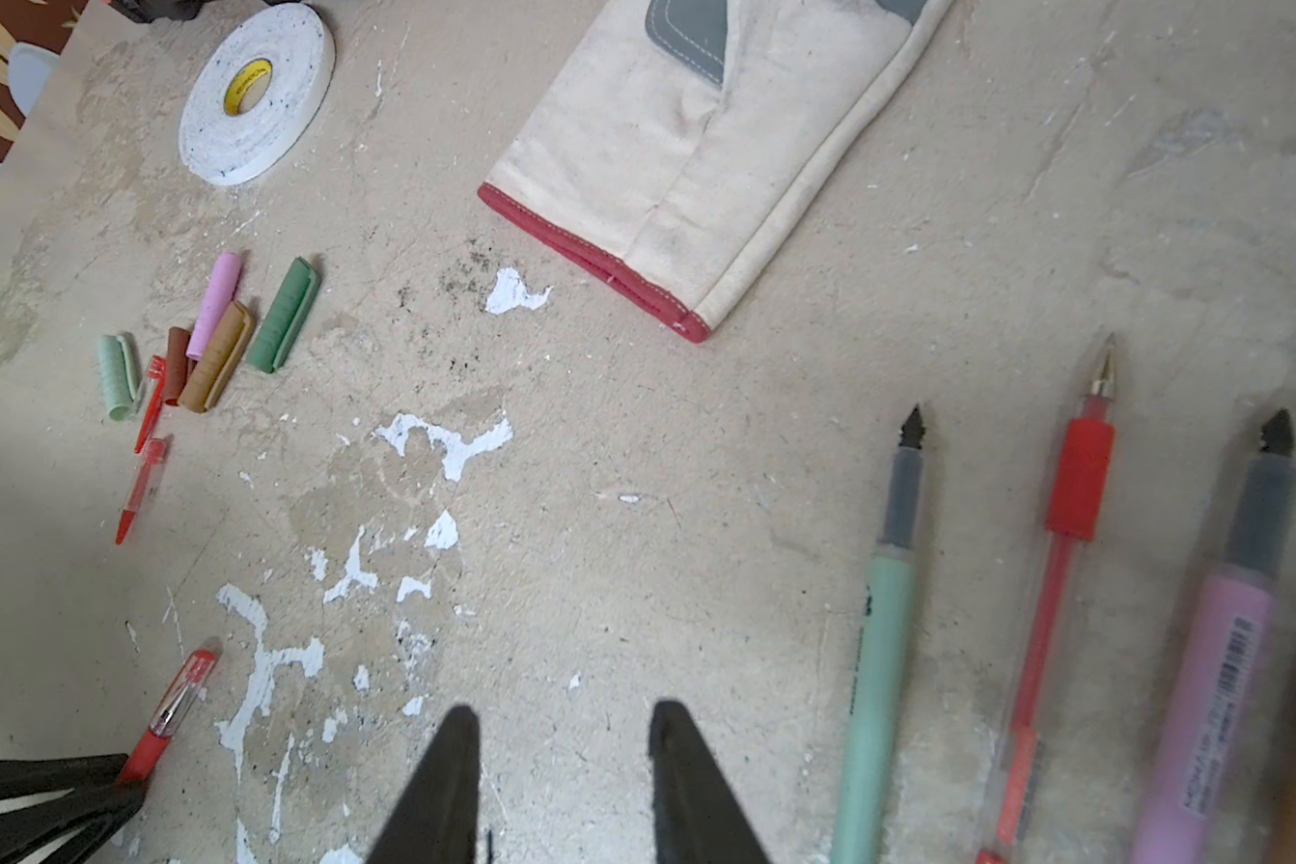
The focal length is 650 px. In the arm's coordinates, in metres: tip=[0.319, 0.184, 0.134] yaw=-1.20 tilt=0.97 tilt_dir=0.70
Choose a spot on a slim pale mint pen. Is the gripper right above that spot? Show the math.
Slim pale mint pen: pixel (890, 570)
Where the gripper would land: (723, 713)
Offset right in the picture ≈ 0.052 m
Offset up in the picture ≈ 0.034 m
Picture right, in the arm's axes = (cos(yaw), sin(yaw)) = (cos(-1.20), sin(-1.20)) = (0.362, -0.932)
Picture up, in the arm's axes = (-sin(yaw), cos(yaw)) = (0.932, 0.362)
Move = offset right × picture right + offset up × picture up = 0.052 × (0.362, -0.932) + 0.034 × (0.932, 0.362) = (0.051, -0.036) m
Target = tip + move = (0.319, 0.184) + (0.051, -0.036) = (0.370, 0.148) m
Distance to move = √(0.051² + (-0.036)²) = 0.062 m
Lined up (within 0.02 m)? 0.062 ≥ 0.02, so no
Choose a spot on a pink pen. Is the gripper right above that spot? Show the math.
Pink pen: pixel (1211, 694)
Where the gripper would land: (723, 713)
Offset right in the picture ≈ 0.111 m
Offset up in the picture ≈ 0.004 m
Picture right, in the arm's axes = (cos(yaw), sin(yaw)) = (cos(-1.20), sin(-1.20)) = (0.362, -0.932)
Picture up, in the arm's axes = (-sin(yaw), cos(yaw)) = (0.932, 0.362)
Move = offset right × picture right + offset up × picture up = 0.111 × (0.362, -0.932) + 0.004 × (0.932, 0.362) = (0.044, -0.102) m
Target = tip + move = (0.319, 0.184) + (0.044, -0.102) = (0.363, 0.082) m
Distance to move = √(0.044² + (-0.102)²) = 0.111 m
Lined up (within 0.02 m)? 0.111 ≥ 0.02, so no
